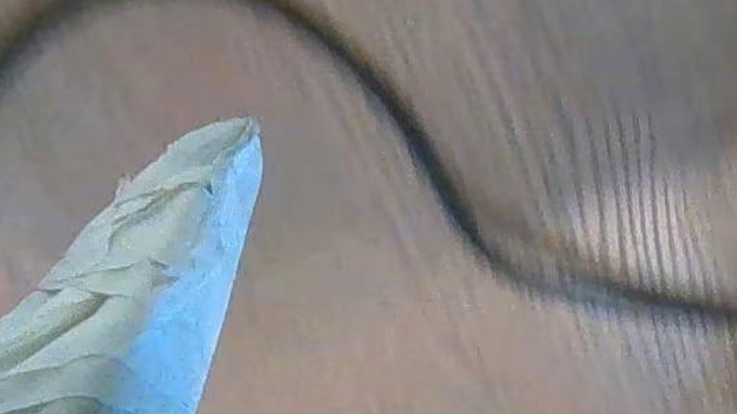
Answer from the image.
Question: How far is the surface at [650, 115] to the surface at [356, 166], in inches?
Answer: Close to 4.8 inches.

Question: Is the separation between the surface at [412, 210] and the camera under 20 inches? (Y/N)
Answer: Y

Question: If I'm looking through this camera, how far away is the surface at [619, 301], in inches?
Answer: I'd say 15.5 inches.

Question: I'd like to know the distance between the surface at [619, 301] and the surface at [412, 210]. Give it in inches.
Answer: 4.2 inches or so.

